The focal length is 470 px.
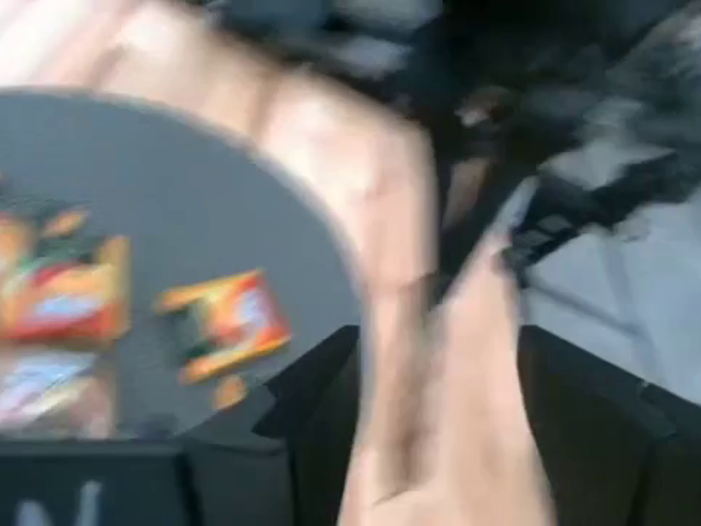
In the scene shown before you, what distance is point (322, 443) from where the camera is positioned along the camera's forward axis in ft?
0.238

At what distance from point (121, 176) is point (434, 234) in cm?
29.9

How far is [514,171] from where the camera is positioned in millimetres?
162

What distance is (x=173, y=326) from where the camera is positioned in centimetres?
33.5

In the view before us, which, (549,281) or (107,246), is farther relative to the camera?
(549,281)

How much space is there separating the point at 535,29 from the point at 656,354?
2.535m

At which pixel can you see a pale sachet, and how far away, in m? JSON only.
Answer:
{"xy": [38, 399], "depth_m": 0.268}

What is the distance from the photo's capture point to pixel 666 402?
6.3cm

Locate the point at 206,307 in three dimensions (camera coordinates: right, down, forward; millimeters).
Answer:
(-102, 32, 352)

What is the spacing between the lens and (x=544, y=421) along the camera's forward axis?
0.283 feet

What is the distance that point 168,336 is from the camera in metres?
0.331

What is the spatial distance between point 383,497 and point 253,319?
16.2 centimetres

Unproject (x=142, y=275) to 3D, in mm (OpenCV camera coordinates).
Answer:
(-144, 9, 346)

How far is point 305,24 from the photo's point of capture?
55.9cm

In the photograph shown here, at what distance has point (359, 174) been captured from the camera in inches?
20.81

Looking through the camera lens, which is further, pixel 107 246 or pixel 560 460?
pixel 107 246

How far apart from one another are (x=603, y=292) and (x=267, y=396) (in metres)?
2.507
